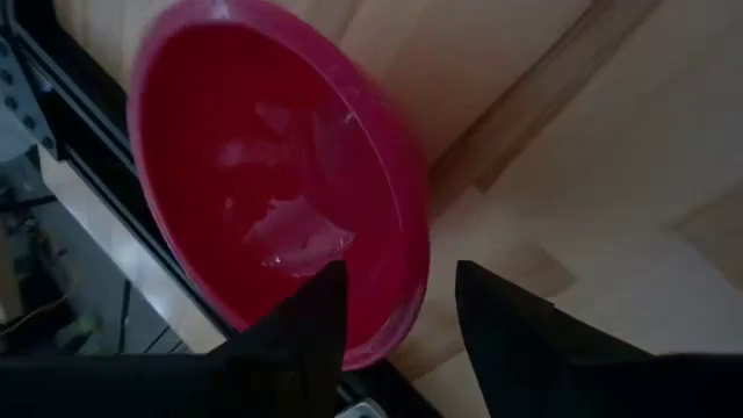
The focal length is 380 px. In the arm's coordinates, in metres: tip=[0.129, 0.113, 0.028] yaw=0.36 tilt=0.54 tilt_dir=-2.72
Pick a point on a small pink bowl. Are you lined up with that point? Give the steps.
Small pink bowl: at (267, 174)
Where the gripper would land: (408, 278)
Offset right in the picture ≈ -0.069 m
Offset up in the picture ≈ 0.018 m
Picture right, in the arm's axes = (cos(yaw), sin(yaw)) = (cos(0.36), sin(0.36)) = (0.936, 0.352)
Picture up, in the arm's axes = (-sin(yaw), cos(yaw)) = (-0.352, 0.936)
Move = offset right × picture right + offset up × picture up = -0.069 × (0.936, 0.352) + 0.018 × (-0.352, 0.936) = (-0.071, -0.007) m
New position = tip + move = (0.129, 0.113) + (-0.071, -0.007) = (0.058, 0.106) m
Length of the move = √((-0.071)² + (-0.007)²) = 0.071 m
Lined up (within 0.02 m)? 0.071 ≥ 0.02, so no
